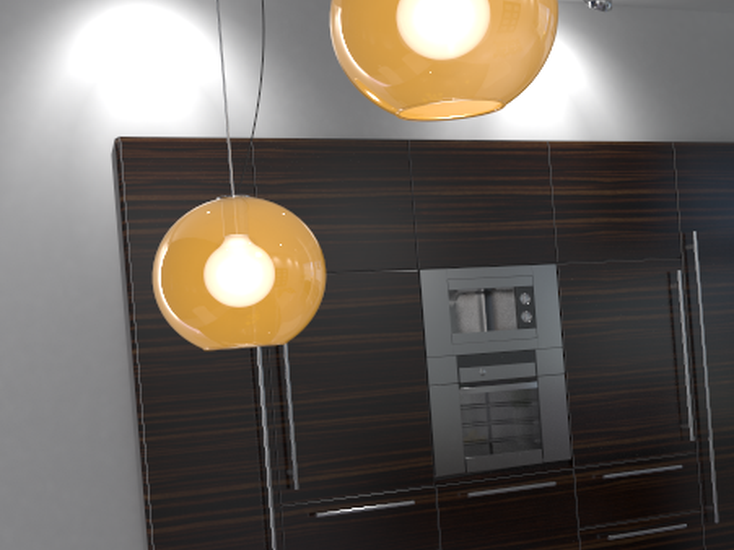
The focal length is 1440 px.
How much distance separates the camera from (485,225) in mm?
6879

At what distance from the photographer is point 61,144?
5.94 metres

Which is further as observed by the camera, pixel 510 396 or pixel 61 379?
pixel 510 396

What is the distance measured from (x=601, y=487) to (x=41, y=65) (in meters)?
3.33

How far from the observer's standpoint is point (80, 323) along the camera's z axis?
590 cm

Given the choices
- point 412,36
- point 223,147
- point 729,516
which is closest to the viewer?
point 412,36

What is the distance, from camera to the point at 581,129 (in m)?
7.30

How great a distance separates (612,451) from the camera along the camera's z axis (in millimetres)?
7137

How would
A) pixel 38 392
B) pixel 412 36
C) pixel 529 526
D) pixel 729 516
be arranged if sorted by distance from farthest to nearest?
pixel 729 516 → pixel 529 526 → pixel 38 392 → pixel 412 36

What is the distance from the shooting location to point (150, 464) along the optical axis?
233 inches

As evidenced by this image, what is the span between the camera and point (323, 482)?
6314 millimetres

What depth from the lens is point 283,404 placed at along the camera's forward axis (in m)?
6.26

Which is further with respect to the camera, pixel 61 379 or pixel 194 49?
pixel 194 49

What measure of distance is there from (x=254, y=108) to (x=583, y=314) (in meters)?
1.95

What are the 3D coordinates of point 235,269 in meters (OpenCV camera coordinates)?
(-0.26, -0.01, 2.82)

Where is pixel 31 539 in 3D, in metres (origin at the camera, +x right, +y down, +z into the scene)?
(-1.34, 1.06, 5.70)

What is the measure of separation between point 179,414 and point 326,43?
72.1 inches

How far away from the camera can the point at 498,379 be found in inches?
270

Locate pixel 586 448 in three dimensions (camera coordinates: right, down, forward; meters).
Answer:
(1.08, 0.85, 7.06)

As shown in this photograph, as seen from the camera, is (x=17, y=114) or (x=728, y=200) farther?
(x=728, y=200)

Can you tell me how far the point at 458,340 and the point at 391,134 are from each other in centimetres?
101

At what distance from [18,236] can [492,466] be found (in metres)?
2.45

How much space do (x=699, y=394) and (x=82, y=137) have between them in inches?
136
